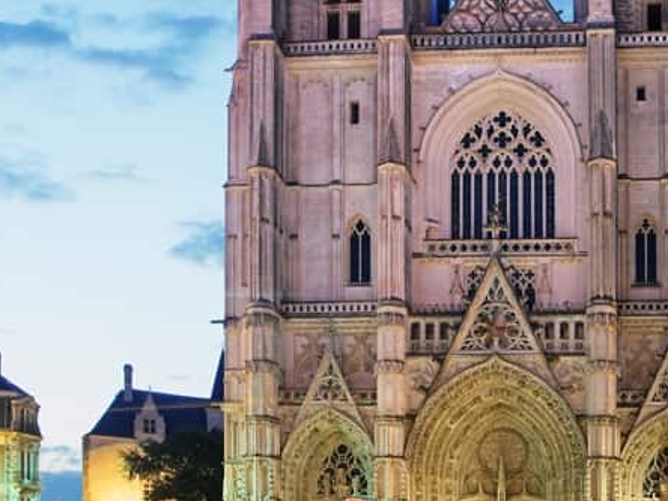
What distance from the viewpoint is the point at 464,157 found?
6131cm

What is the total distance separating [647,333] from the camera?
59077 millimetres

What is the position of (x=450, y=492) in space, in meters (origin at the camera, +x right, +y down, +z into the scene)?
(3.68, 7.65, 60.12)

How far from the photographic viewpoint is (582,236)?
59087 millimetres

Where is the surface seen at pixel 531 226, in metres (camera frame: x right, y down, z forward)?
(6.32, -0.77, 60.73)

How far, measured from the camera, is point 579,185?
196 ft

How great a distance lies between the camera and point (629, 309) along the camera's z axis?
59018 millimetres

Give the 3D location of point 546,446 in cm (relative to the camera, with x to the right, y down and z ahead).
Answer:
(663, 609, 5923)

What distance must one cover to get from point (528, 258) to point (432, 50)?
738 centimetres

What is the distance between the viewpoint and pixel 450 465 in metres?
60.0

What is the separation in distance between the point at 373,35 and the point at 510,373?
12.0 meters

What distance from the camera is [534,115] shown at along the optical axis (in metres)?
60.9

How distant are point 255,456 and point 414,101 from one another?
12.4 m

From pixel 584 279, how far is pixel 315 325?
859cm

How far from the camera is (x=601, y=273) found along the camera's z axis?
57.6m

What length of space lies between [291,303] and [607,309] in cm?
1011

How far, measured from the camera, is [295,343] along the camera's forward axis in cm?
6026

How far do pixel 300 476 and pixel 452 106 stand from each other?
41.8 feet
